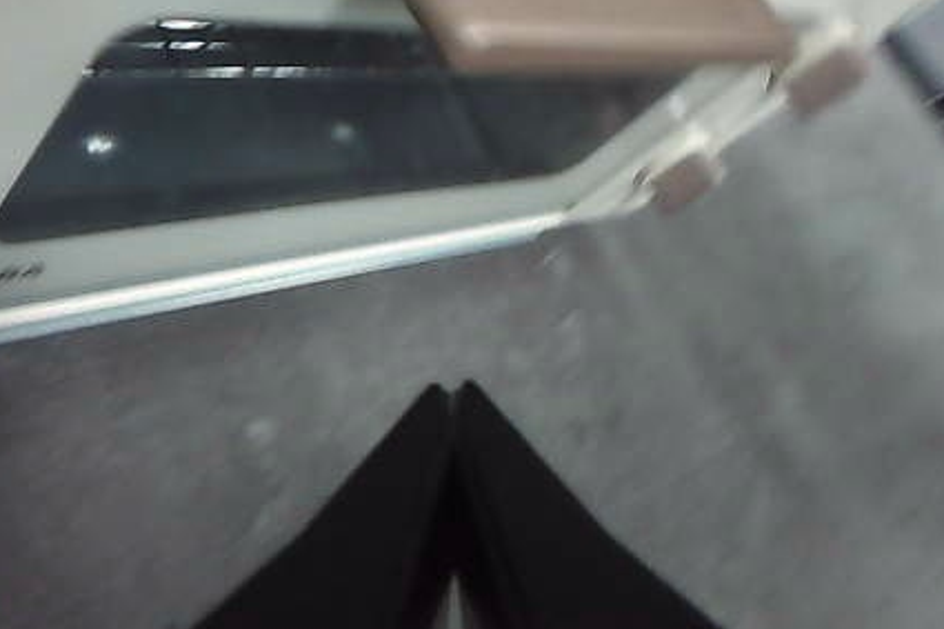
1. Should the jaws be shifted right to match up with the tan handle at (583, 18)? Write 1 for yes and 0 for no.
1
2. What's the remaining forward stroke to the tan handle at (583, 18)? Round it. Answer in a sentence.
Looking down the gripper's axis, the fingertips are behind the tan handle at (583, 18) by 10 cm.
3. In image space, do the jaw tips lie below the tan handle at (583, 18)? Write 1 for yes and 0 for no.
1.
